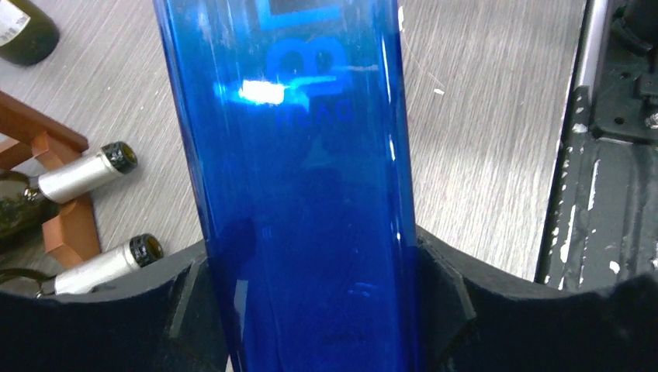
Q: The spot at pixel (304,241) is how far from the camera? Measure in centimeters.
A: It's roughly 9.2cm from the lens.
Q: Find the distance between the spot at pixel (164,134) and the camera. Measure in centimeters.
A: Looks like 32.6cm.
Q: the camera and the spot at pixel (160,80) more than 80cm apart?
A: No
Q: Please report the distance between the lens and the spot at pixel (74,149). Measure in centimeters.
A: 32.9cm.
